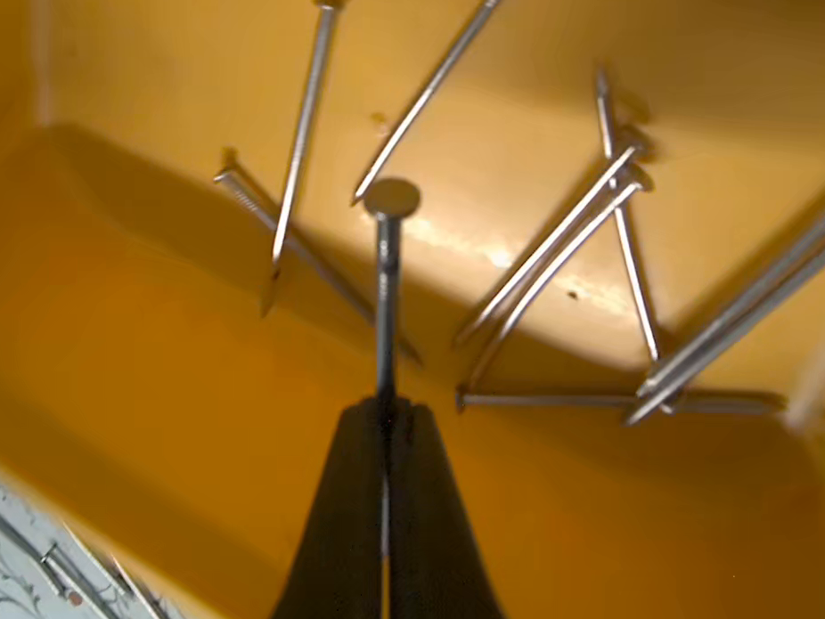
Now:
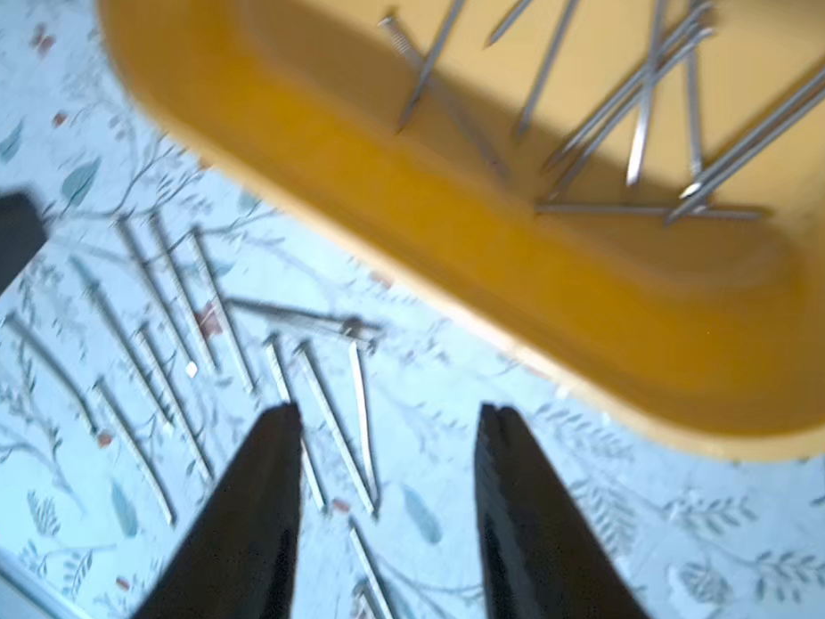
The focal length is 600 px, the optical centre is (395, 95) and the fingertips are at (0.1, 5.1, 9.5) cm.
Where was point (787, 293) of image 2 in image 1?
[809, 513]
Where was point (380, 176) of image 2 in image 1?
[256, 370]
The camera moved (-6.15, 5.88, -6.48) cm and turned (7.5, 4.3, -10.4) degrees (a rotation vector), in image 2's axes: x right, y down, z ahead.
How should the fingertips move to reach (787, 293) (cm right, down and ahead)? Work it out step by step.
In image 1: (809, 513)
Lens distortion: small
Corrected for the turn = (809, 513) rotated by (-7.5, -4.3, 10.4) degrees = (695, 690)
Parallax in y = 690 - 293 = 397 px
Pixels from centre = 690 - 95 = 595 px
Depth = (focal length * move down - pixels from centre * move ahead) / parallax = (600 * 5.88 - 595 * (-6.48)) / 397 = (3528 - (-3855.6)) / 397 = 7383.6 / 397 = 18.6 cm
Right of the camera: about 12.2 cm
Down from the camera: about 5.7 cm
From the fingertips = (right, down, depth) - fingertips = (12.2, 5.7, 18.6) - (0.1, 5.1, 9.5) = (12.1, 0.6, 9.1) cm
Is that point where the fingertips would close? no
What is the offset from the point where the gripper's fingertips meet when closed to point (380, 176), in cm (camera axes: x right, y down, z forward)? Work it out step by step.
In image 1: (256, 370)
Lens distortion: small
Corrected for the turn = (256, 370) rotated by (-7.5, -4.3, 10.4) degrees = (136, 442)
Parallax in y = 442 - 176 = 266 px
Pixels from centre = 442 - 95 = 347 px
Depth = (focal length * move down - pixels from centre * move ahead) / parallax = (600 * 5.88 - 347 * (-6.48)) / 266 = (3528 - (-2248.56)) / 266 = 5776.56 / 266 = 21.7 cm
Right of the camera: about -0.5 cm
Down from the camera: about 2.7 cm
From the fingertips = (right, down, depth) - fingertips = (-0.5, 2.7, 21.7) - (0.1, 5.1, 9.5) = (-0.6, -2.4, 12.2) cm
Is that point where the fingertips would close? no
